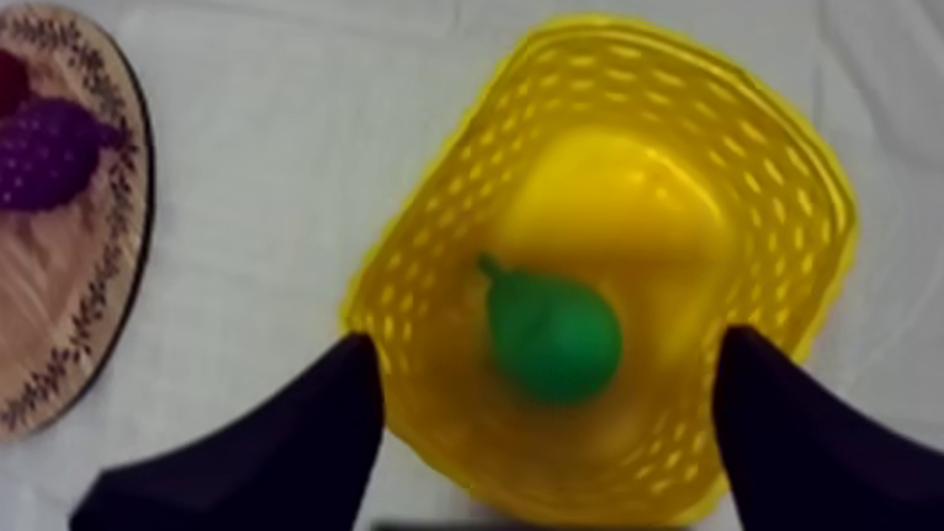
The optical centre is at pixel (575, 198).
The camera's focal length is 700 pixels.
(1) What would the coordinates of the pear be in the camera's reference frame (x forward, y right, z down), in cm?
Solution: (33.0, -0.9, 6.7)
